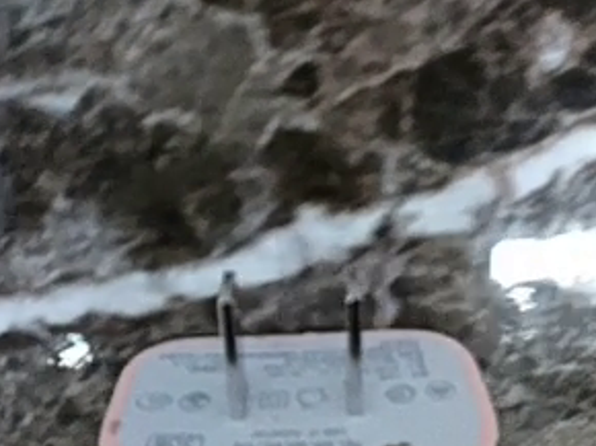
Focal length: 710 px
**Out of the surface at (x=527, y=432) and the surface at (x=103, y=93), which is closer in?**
the surface at (x=103, y=93)

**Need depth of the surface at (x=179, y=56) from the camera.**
approx. 7.6 centimeters

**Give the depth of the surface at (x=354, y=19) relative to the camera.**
approx. 7.4 centimeters

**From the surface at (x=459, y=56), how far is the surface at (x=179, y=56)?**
approx. 3.1 centimeters

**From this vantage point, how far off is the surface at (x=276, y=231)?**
approx. 8.4 centimeters

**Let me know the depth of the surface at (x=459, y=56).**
approx. 7.6 centimeters

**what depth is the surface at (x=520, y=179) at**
approx. 8.2 centimeters

